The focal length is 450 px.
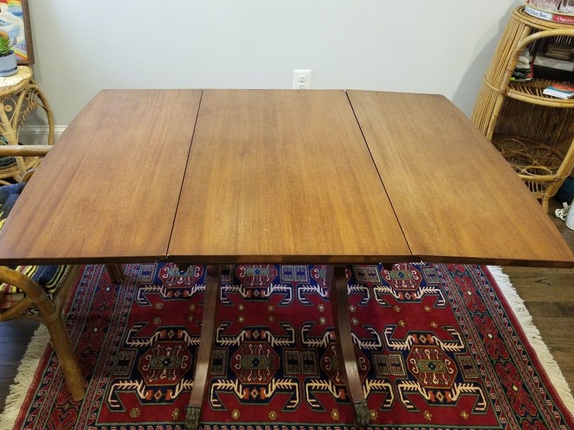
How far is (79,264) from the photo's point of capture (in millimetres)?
952

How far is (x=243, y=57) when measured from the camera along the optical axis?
2389 millimetres

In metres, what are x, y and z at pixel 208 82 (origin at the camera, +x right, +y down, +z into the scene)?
(-0.43, -0.73, 2.46)

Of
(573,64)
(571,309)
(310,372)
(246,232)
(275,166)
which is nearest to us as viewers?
(246,232)

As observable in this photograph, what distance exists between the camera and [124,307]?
68.3 inches

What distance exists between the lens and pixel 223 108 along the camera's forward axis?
1520 millimetres

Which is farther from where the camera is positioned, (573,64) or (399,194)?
(573,64)

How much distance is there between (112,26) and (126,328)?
1536 mm

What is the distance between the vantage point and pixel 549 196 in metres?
2.29

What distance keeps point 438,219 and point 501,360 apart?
0.86m

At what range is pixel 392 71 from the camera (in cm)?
246

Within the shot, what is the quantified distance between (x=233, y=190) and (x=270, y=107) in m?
0.52

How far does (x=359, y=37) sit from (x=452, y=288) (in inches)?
53.7

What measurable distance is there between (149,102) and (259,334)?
0.92 meters

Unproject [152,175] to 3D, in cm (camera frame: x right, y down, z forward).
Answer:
(-36, -11, 118)

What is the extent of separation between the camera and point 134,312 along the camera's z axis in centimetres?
171

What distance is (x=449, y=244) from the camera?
3.30 feet

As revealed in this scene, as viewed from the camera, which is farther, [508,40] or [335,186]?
[508,40]

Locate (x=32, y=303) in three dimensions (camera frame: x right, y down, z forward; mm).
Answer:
(-691, 240, 1198)

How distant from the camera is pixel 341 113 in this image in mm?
1531

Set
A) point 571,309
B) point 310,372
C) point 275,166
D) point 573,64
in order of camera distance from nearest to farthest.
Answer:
point 275,166 → point 310,372 → point 571,309 → point 573,64

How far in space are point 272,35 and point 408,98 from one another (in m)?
0.99

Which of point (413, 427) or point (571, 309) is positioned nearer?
point (413, 427)
